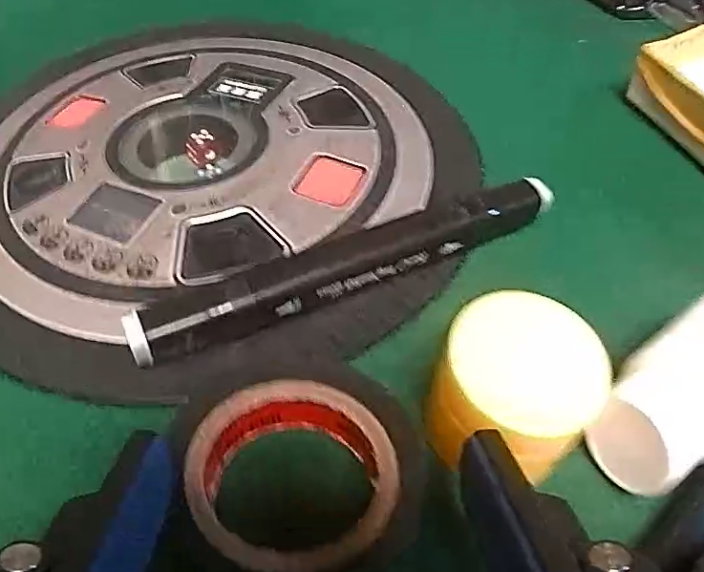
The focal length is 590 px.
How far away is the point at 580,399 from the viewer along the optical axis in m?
0.125

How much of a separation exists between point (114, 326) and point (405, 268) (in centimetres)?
8.9

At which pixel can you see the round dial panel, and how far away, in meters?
[201, 202], 0.198 meters

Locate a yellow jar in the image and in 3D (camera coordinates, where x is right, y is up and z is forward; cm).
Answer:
(511, 389), at (3.5, -2.2, 12.5)

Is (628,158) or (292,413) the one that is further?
(628,158)

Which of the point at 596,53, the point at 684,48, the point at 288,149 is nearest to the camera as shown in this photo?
the point at 288,149

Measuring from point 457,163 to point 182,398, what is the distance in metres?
0.138

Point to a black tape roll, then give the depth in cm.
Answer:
[303,496], 13.6 cm

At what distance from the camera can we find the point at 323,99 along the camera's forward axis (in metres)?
0.248

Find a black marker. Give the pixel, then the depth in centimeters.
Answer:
[339, 274], 16.9 centimeters

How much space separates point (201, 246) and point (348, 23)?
0.617 feet

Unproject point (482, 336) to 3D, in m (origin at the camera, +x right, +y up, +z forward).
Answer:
(0.030, -0.012, 0.133)

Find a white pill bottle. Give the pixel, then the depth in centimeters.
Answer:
[688, 403], 12.4 centimeters

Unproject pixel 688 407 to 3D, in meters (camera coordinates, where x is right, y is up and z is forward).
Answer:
(0.081, -0.029, 0.124)

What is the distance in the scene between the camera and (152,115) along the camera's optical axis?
233 mm

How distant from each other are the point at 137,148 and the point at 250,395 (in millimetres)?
145

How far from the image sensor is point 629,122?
265mm

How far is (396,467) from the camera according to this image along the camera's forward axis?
11.1 centimetres

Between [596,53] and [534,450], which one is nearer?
[534,450]

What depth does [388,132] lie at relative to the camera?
23.5 cm

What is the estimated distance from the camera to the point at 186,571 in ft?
0.397

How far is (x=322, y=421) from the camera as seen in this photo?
120 mm
